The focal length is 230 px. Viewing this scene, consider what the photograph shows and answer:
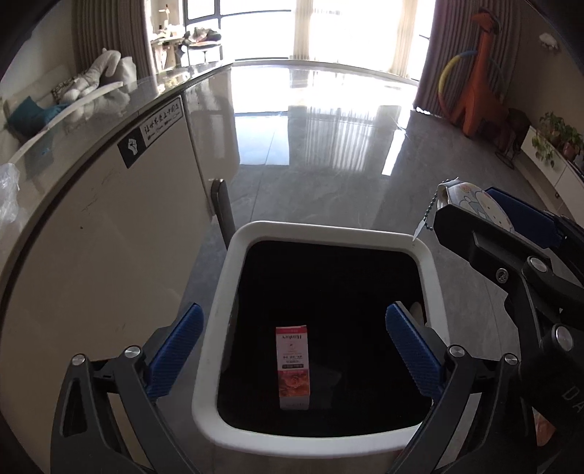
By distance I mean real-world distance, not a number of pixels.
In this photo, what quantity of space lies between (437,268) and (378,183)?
1.213ft

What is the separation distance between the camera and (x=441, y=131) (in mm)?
1246

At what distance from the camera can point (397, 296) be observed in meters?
0.257

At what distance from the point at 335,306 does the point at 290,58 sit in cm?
366.7

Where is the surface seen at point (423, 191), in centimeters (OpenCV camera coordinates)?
(50.3, -20.4, 74.7)

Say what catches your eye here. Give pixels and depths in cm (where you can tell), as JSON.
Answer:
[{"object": "pink rose-print carton", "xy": [294, 366]}, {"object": "orange giraffe toy", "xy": [478, 84]}, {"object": "dark upright handle", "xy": [225, 208], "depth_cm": 40.9}, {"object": "curved grey-topped counter", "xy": [110, 219], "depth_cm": 14.2}, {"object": "pouch", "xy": [471, 201], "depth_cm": 7.6}, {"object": "white-rimmed trash bin", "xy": [329, 233], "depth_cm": 21.8}]

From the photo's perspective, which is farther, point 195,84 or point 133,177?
point 195,84

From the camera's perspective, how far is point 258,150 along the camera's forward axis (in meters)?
0.871

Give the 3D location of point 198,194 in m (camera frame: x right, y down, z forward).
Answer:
(-0.145, -0.076, 0.314)

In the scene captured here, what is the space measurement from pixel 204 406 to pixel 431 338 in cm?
15.2

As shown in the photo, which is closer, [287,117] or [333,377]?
[333,377]

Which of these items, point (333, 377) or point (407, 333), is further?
point (333, 377)

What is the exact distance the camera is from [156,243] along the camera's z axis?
0.223 meters

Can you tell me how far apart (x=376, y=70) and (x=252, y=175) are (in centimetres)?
336.0

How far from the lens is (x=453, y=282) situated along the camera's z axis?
0.511 m

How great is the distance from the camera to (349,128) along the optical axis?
106.7cm

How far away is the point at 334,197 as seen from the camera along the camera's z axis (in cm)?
68.9

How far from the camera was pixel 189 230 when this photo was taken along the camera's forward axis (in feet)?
1.001
